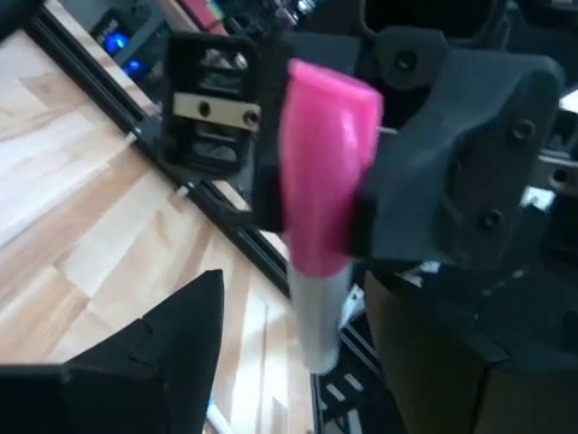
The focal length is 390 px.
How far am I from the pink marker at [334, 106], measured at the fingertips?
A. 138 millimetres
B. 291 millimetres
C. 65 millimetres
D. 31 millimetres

C

